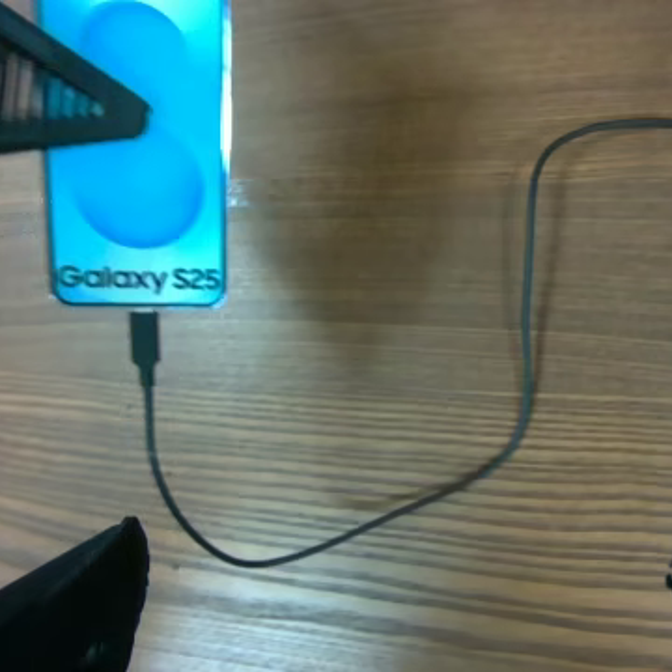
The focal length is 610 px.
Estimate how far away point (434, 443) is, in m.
0.354
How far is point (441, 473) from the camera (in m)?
0.352
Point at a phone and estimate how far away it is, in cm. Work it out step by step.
Position in the image: (133, 189)
Endpoints: (47, 154), (228, 154)
Span in the image = 228 − 47 = 181 px
True span ≈ 7.0 cm
Distance from the camera = focal length × true span ÷ span in the image = 610 × 7.0 ÷ 181 = 23.6 cm
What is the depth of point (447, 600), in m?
0.349
